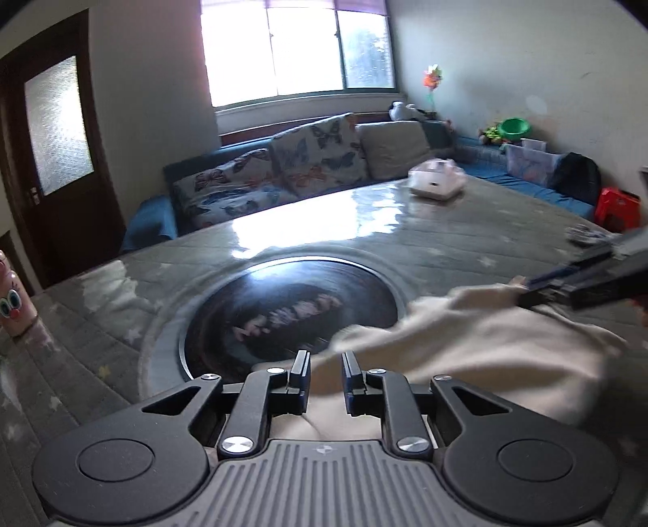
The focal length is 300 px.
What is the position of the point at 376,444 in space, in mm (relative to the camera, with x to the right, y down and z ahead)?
(12, 36, 61)

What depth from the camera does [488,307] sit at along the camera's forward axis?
0.236 metres

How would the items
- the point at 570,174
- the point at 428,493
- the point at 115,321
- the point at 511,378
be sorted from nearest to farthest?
the point at 428,493 < the point at 511,378 < the point at 115,321 < the point at 570,174

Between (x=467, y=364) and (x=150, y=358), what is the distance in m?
0.288

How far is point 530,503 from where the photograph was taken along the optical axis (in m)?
0.034

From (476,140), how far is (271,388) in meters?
2.689

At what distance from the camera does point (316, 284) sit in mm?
345

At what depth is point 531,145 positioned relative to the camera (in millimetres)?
1552

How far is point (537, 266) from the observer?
317 mm

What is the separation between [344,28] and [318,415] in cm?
336.9

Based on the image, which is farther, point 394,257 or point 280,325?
point 394,257

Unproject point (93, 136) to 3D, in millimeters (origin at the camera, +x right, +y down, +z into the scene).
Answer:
(-1519, -973, 1352)

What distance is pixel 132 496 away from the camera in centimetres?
3.7

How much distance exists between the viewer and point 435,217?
474 mm

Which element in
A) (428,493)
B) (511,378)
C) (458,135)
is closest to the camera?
(428,493)

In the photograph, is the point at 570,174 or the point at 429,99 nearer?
the point at 570,174

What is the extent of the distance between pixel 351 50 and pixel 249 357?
325.9 centimetres

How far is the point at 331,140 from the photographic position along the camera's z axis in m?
1.834

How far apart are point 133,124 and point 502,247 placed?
2.029 meters

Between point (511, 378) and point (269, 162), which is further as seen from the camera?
point (269, 162)

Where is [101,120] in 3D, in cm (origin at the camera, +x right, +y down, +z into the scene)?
(-141.0, -103.4, 128.0)

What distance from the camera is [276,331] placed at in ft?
0.935
